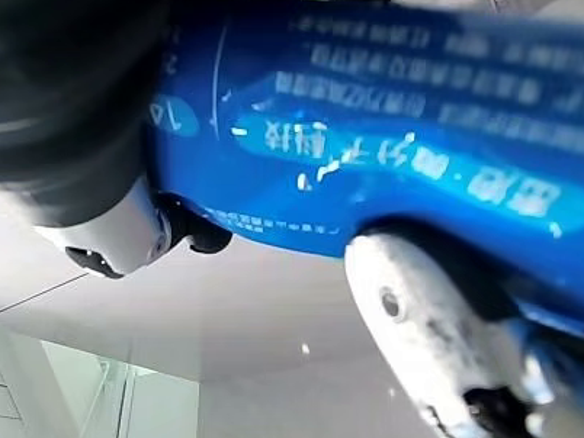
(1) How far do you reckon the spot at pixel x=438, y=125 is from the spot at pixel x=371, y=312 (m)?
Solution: 0.044 meters
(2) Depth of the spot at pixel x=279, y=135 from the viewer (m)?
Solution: 0.107 meters
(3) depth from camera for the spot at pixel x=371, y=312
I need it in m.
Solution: 0.110 meters
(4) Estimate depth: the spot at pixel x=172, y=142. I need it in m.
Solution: 0.114 meters
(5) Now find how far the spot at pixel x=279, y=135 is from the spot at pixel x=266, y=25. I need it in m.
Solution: 0.028 meters
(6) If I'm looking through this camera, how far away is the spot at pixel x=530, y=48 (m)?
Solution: 0.100 meters
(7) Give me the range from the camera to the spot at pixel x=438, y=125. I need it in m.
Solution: 0.101 meters
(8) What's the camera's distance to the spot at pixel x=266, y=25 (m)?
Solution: 0.111 meters
